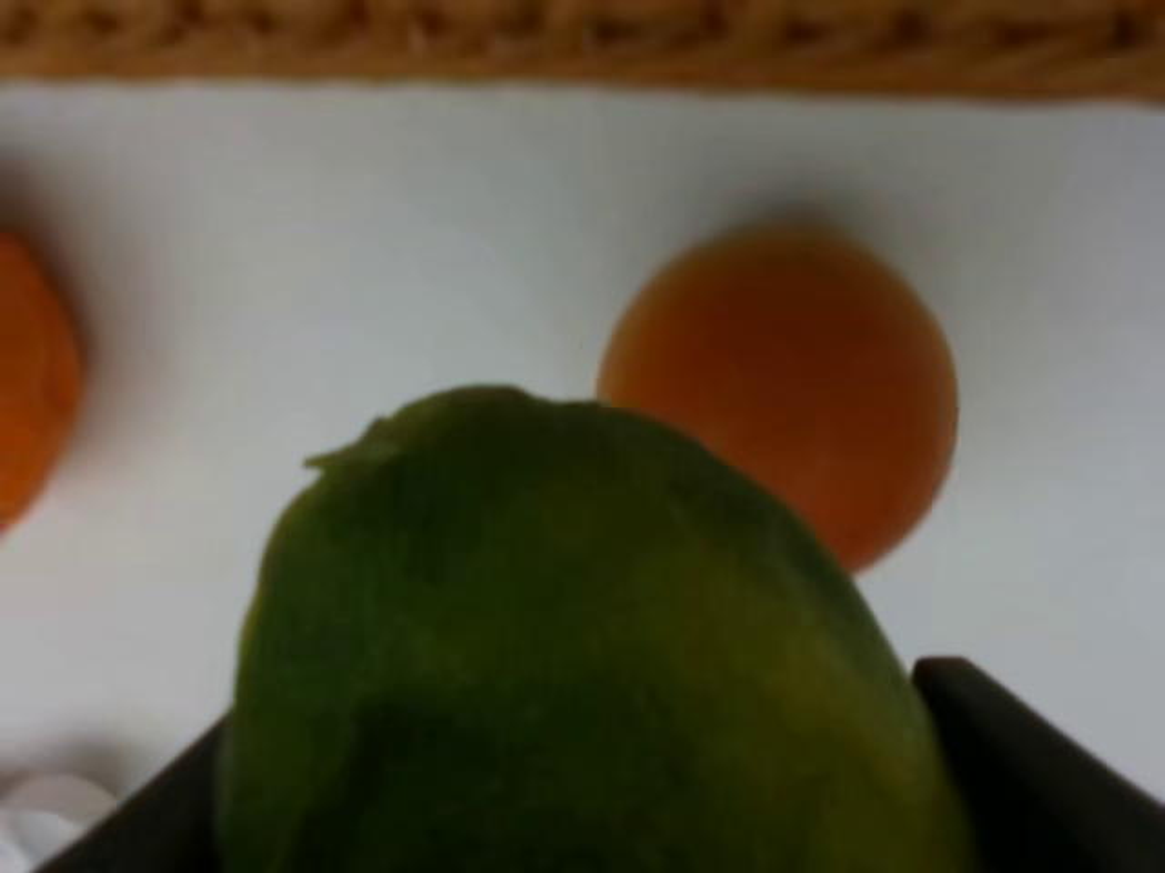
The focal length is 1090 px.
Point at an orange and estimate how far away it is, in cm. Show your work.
Location: (774, 344)
Edges: (661, 275), (946, 472)
Apparent size = sqrt((946 - 661)^2 + (472 - 275)^2) = 346 px
Actual size: about 6.3 cm
Depth = focal length * actual size / apparent size = 1090 * 6.3 / 346 = 19.8 cm
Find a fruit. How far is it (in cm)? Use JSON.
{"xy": [42, 377], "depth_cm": 22.5}
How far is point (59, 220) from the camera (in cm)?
23.2
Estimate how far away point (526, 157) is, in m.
0.218
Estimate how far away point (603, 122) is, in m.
0.215
